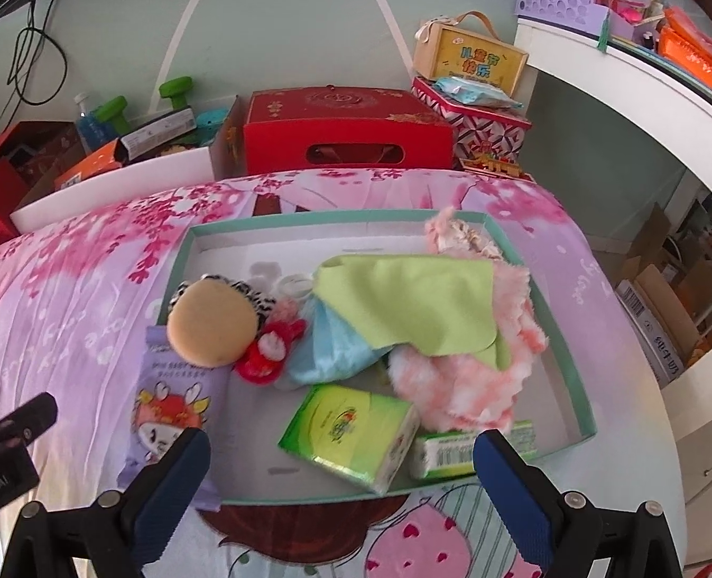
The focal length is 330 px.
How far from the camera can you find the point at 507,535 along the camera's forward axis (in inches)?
5.56

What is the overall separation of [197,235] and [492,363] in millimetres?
269

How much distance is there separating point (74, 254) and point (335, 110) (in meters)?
0.43

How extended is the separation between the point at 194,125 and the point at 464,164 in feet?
1.63

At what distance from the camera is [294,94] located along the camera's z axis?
54.6cm

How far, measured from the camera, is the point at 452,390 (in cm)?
15.8

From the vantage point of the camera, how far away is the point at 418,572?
12.8 centimetres

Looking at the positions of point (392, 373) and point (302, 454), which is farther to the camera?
point (392, 373)

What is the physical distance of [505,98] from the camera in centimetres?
49.3

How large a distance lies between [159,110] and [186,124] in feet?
0.67

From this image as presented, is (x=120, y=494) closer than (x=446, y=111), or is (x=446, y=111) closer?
(x=120, y=494)

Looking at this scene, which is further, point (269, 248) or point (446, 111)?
point (446, 111)

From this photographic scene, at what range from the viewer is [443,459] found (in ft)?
0.44

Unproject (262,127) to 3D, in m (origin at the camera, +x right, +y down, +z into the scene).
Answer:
(-0.131, -0.243, 0.426)

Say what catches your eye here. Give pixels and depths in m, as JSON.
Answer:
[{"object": "small red plush toy", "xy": [267, 355], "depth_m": 0.167}, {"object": "tan round sponge puff", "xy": [212, 323], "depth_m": 0.162}, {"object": "light blue cloth", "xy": [333, 350], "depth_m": 0.177}, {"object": "shallow teal-rimmed cardboard tray", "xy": [555, 397], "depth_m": 0.205}, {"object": "light green cloth", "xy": [407, 302], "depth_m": 0.175}]

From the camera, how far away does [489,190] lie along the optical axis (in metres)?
0.40

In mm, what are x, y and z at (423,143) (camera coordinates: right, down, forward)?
(110, -240, 489)

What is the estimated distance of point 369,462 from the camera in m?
0.13
